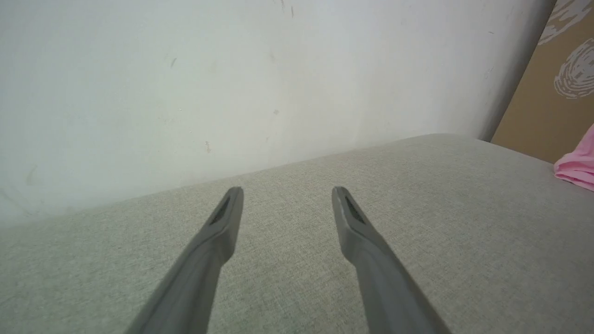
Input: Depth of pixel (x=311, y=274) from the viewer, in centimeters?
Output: 16 cm
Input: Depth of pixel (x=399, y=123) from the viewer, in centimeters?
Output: 61 cm
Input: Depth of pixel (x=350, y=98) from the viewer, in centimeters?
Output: 49 cm
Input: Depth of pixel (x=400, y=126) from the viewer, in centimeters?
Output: 62 cm
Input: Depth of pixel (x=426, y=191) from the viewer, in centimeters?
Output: 27 cm
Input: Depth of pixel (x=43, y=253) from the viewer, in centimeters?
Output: 18 cm
